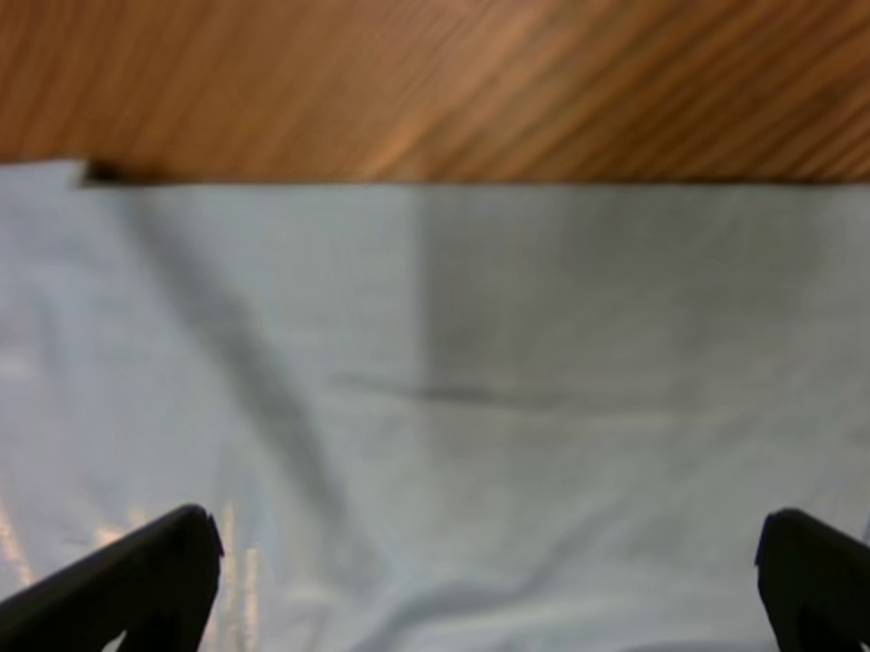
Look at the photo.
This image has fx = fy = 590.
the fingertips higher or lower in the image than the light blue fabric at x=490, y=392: lower
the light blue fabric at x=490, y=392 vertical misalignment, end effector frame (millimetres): 33 down
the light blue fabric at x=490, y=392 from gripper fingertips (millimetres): 105
